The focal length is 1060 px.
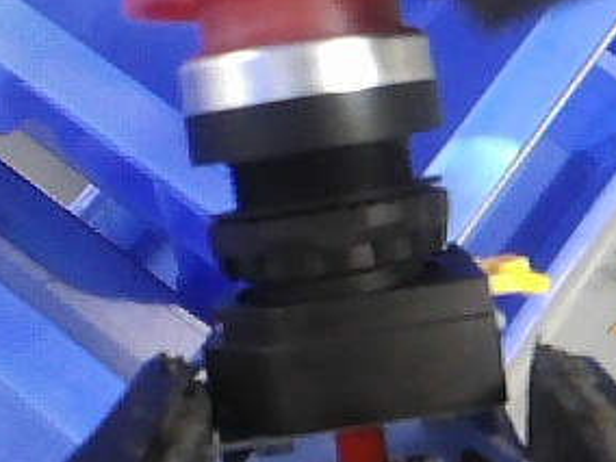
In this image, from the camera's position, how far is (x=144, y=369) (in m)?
0.122

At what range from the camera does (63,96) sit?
237 mm

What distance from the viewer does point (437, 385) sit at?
0.112 m

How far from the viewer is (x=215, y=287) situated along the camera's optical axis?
30.0 centimetres

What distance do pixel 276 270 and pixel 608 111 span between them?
0.856 metres

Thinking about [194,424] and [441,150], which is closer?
[194,424]

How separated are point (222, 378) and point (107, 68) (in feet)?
0.446

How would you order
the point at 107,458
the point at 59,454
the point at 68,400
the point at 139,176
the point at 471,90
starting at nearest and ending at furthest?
1. the point at 107,458
2. the point at 68,400
3. the point at 139,176
4. the point at 471,90
5. the point at 59,454

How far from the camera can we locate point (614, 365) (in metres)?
1.194

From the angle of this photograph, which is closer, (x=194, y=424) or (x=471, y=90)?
(x=194, y=424)

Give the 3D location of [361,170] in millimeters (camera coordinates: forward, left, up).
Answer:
(112, -6, 6)

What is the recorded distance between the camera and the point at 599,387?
111mm

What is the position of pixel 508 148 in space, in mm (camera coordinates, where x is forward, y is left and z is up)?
(242, -46, 19)

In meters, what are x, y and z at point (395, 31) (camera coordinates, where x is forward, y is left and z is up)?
(0.114, -0.009, 0.022)

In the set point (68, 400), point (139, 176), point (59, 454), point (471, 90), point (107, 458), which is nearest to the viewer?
point (107, 458)

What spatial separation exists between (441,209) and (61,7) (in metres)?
0.328

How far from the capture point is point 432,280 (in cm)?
11.5

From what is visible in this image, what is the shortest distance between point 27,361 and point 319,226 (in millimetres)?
130

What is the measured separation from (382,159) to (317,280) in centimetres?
1.5

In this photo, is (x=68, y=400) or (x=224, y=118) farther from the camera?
(x=68, y=400)

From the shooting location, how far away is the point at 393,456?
0.113 m

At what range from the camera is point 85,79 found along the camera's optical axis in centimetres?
23.8
